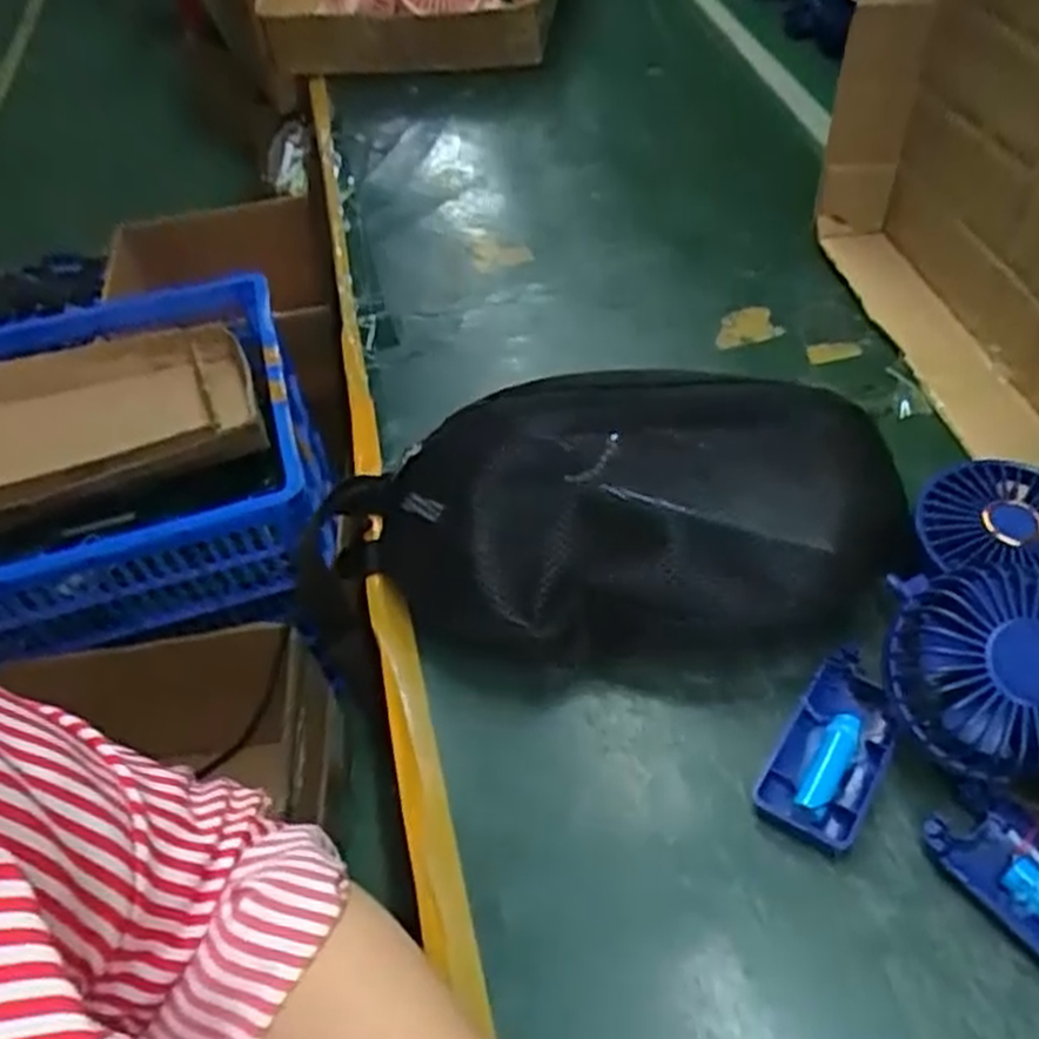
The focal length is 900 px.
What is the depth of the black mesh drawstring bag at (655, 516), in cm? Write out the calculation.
Edge pixels: (336, 559), (909, 509)
Actual span ≈ 29.2 cm
Apparent span = √((909 - 336)² + (559 - 509)²) = 575 px
Depth = focal length × actual span / apparent span = 900 × 29.2 / 575 = 45.7 cm
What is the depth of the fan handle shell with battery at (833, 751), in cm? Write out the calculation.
Edge pixels: (857, 656), (768, 822)
Actual span ≈ 8.5 cm
Apparent span = √((857 - 768)² + (822 - 656)²) = 188 px
Depth = focal length × actual span / apparent span = 900 × 8.5 / 188 = 40.7 cm
